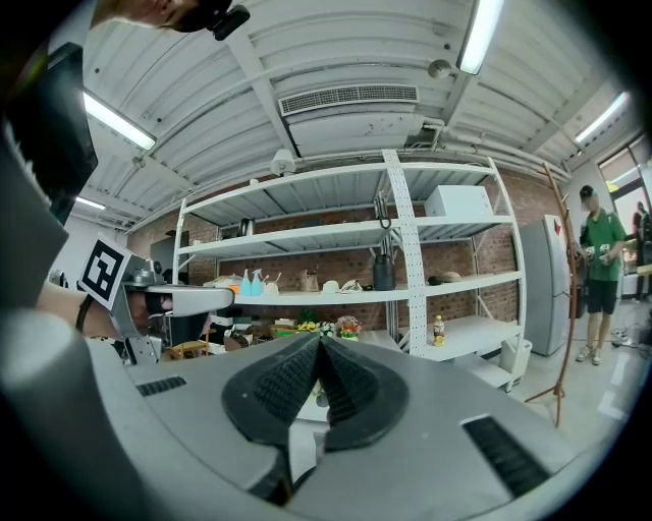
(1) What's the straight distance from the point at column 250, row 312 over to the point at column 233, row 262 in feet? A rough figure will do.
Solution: 2
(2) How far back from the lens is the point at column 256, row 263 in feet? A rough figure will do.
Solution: 6
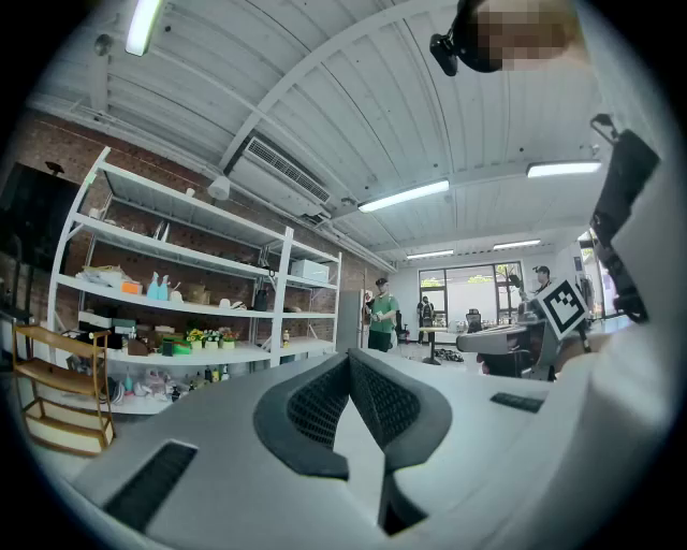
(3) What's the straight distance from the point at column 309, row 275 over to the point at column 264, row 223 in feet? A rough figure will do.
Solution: 4
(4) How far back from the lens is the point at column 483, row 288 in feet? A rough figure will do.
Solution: 15
